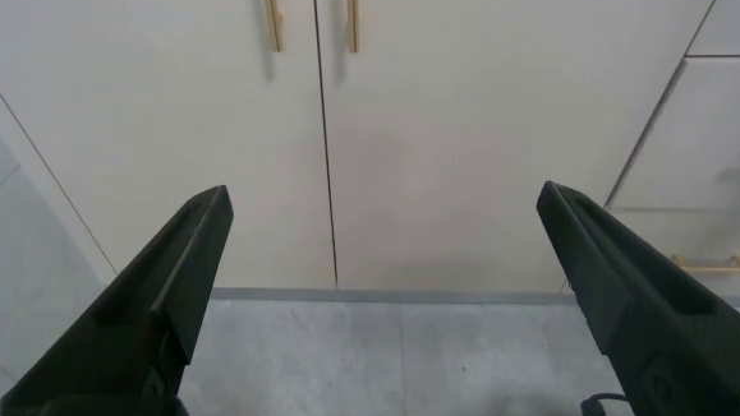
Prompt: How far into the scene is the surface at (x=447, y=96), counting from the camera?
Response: 19.5 inches

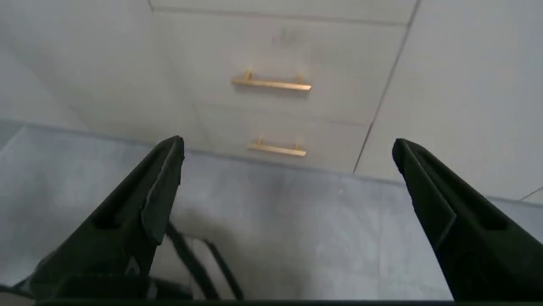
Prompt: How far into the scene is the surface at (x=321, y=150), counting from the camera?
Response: 29.0 inches

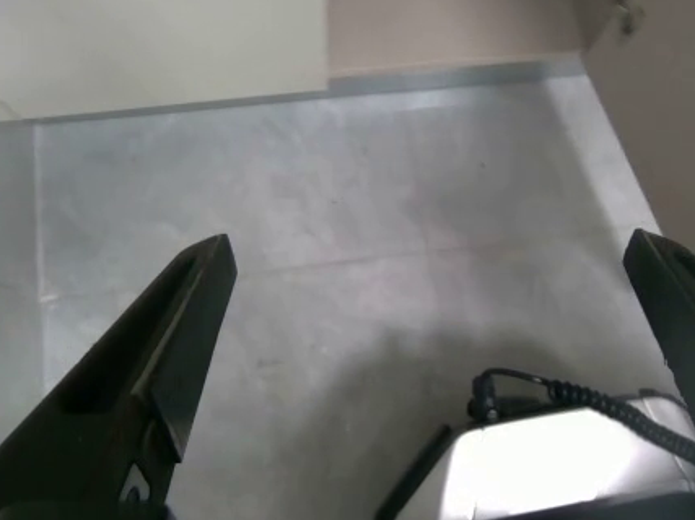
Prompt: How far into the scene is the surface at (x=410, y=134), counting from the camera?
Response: 33.3 inches

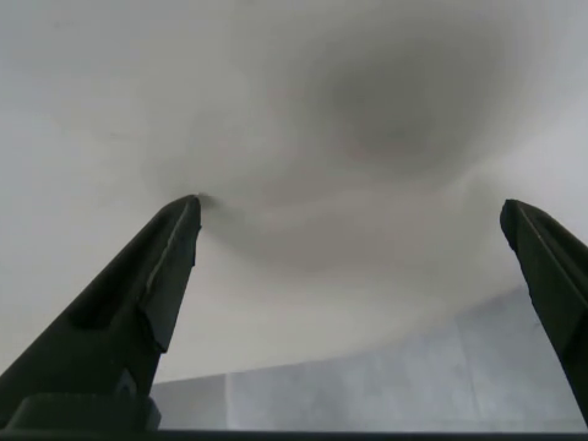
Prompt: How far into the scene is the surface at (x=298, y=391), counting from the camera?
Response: 32.7 inches

